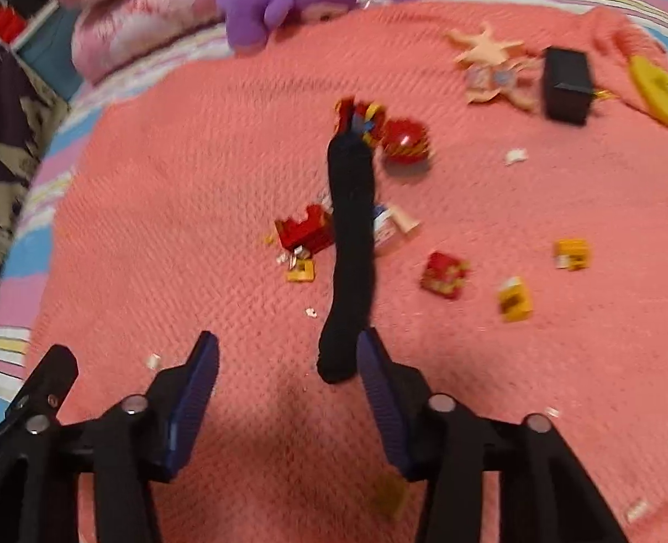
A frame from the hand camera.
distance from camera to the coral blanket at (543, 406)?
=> About 16.0 centimetres.
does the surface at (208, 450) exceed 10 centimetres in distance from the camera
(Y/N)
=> Y.
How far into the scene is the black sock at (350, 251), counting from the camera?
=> About 21.1 centimetres.
